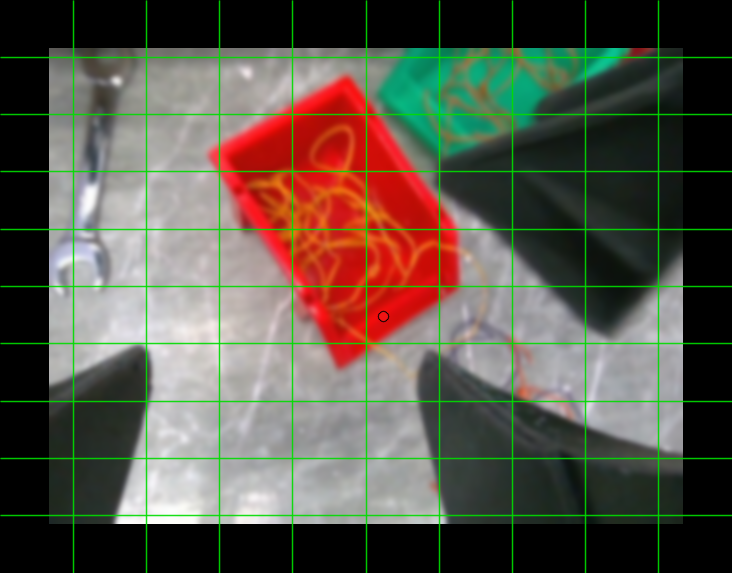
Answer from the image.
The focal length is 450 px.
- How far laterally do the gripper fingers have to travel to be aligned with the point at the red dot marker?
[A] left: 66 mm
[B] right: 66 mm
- B
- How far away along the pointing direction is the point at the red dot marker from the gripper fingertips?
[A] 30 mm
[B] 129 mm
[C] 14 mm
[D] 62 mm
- B
